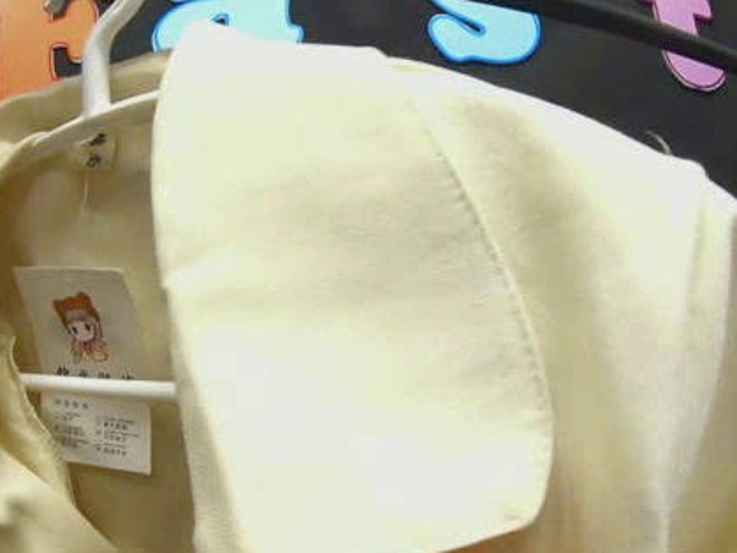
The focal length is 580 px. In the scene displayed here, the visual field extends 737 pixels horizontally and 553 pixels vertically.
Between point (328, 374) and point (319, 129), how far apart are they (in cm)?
6.4

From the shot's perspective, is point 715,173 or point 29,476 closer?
point 29,476

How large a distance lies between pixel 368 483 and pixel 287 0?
0.95m

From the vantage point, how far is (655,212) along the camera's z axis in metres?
0.10

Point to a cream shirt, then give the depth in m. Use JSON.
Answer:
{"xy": [398, 351], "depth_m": 0.106}

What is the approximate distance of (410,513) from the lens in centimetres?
9.1

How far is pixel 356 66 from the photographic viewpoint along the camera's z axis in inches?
5.25

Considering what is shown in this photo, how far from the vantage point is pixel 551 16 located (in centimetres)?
25.7

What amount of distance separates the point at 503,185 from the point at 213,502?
0.09 m

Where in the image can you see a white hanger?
(108,25)

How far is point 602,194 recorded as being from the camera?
105 millimetres

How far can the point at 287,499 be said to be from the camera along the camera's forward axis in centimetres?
9.0

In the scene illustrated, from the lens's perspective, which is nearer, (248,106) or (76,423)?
(248,106)

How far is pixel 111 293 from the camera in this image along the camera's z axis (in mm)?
195

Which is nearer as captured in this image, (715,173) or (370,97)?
(370,97)

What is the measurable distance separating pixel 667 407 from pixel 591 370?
17mm

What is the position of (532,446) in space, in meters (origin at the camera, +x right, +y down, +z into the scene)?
(0.031, 0.035, 0.098)

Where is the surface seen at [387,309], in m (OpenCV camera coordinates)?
(0.004, 0.007, 0.110)

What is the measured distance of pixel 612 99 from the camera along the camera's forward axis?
0.88 m
